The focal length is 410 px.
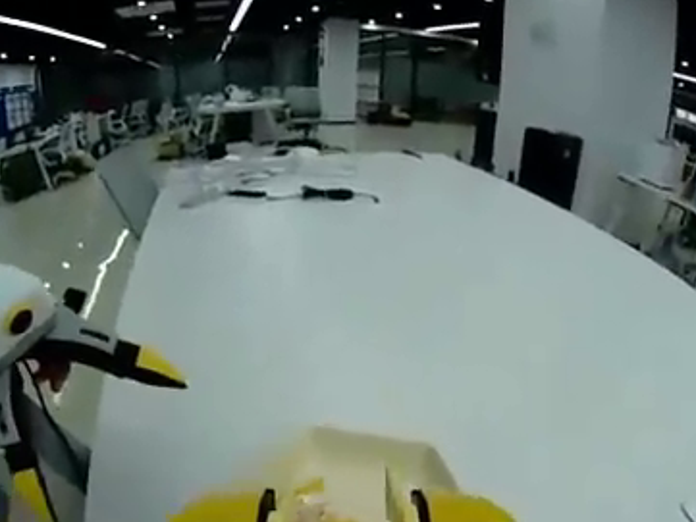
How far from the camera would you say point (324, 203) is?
3.522 ft

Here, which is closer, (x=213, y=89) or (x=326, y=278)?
(x=326, y=278)

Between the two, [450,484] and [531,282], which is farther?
[531,282]

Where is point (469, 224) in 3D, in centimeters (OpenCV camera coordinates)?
(29.7, -9.4, 96.9)

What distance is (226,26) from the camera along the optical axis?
549.9cm

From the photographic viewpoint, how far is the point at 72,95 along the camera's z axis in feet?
16.65

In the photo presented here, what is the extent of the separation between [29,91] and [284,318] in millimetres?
6937

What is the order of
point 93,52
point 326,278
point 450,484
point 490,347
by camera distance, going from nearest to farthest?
point 450,484, point 490,347, point 326,278, point 93,52

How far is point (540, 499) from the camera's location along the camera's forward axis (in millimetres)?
309

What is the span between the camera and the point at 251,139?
5195 millimetres

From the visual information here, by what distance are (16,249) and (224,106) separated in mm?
3098

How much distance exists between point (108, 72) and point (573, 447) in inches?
281.42

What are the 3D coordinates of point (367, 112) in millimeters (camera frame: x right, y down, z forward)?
(297, -2331, 6079)

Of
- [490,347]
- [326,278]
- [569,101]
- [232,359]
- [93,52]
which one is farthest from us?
[93,52]

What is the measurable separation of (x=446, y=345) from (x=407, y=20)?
6.32 meters

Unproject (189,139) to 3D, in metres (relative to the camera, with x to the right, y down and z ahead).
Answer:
(-2.186, -1.749, 5.244)

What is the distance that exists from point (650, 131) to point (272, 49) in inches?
211.40

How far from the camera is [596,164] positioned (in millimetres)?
2279

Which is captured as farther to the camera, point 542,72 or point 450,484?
point 542,72

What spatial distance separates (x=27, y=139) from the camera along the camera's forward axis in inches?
174.54

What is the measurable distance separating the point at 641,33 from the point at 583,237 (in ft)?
7.57

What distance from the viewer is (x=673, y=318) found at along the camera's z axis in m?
0.61

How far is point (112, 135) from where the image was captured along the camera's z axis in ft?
18.51
